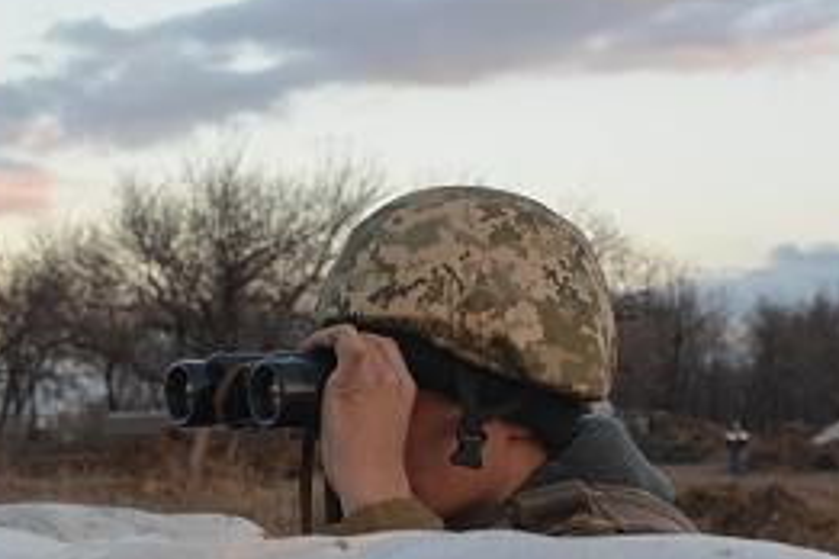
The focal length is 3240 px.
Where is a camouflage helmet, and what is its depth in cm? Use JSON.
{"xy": [480, 287], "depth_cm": 298.5}
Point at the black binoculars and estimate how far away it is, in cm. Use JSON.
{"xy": [249, 390], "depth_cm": 298.3}
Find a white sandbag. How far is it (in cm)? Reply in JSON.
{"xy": [107, 522], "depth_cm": 396.8}
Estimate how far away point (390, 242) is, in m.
3.00
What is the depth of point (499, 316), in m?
2.99
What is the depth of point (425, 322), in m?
2.98
